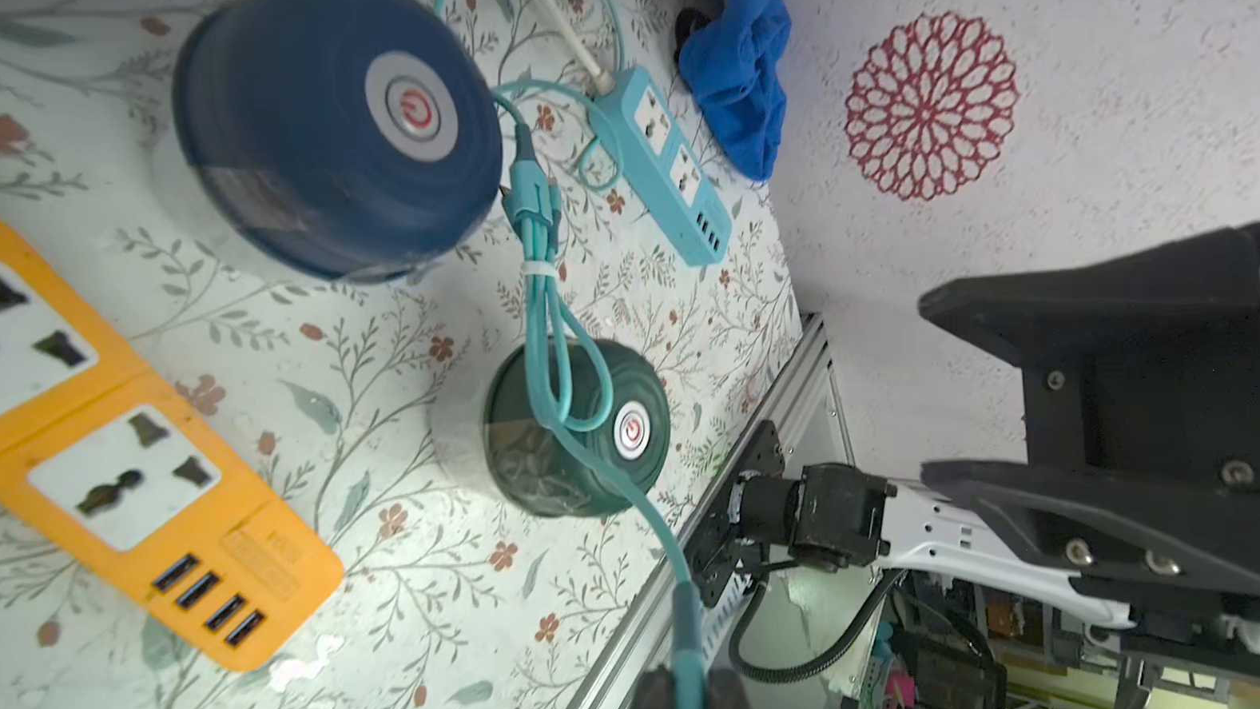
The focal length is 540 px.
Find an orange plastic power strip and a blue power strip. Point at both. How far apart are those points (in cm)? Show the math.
Orange plastic power strip: at (97, 453), depth: about 16.7 cm
Blue power strip: at (662, 173), depth: about 38.9 cm
Difference in the image plane: about 23.1 cm
Depth difference = 38.9 - 16.7 = 22.2 cm
Total distance = sqrt(difference in the image plane^2 + depth difference^2) = sqrt(23.1^2 + 22.2^2) = 32.0 cm
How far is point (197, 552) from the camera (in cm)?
18.7
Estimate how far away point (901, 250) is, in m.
0.659
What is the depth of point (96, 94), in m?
0.187
